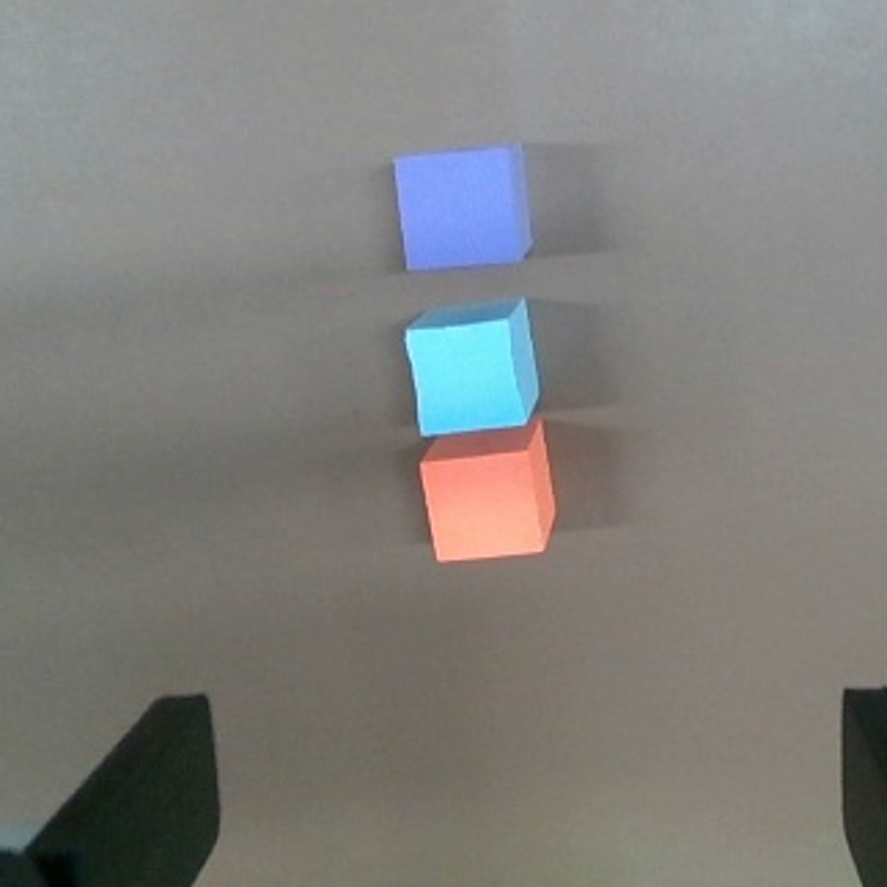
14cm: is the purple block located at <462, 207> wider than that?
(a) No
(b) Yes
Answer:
(a)
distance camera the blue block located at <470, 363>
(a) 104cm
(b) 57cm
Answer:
(b)
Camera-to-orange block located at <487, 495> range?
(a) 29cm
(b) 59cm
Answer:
(b)
